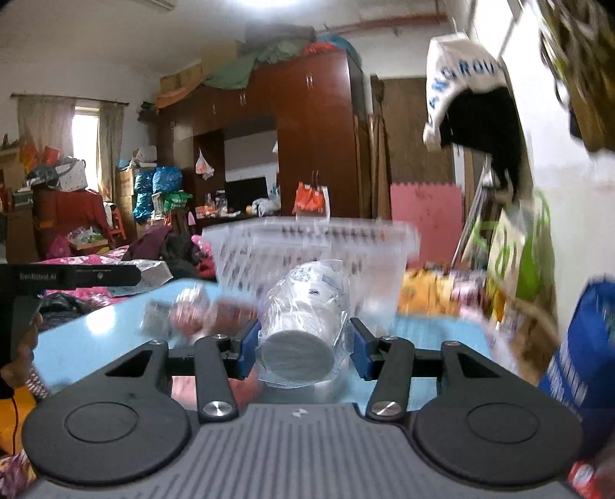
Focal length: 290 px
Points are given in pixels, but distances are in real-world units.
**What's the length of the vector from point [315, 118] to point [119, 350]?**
2.621 meters.

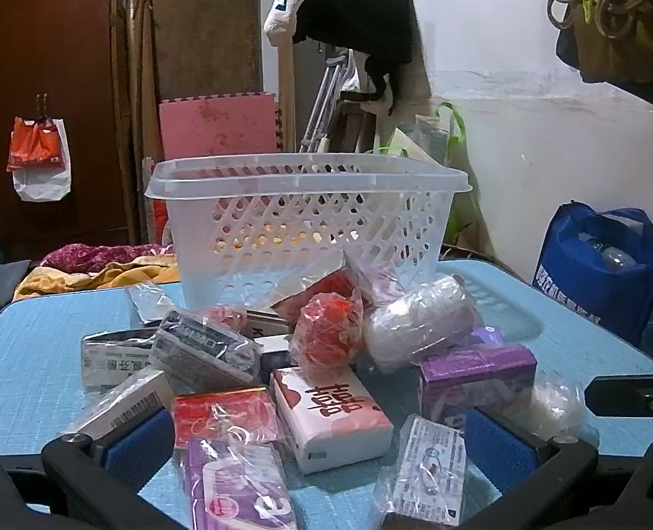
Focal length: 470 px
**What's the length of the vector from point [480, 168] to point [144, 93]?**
2.133 meters.

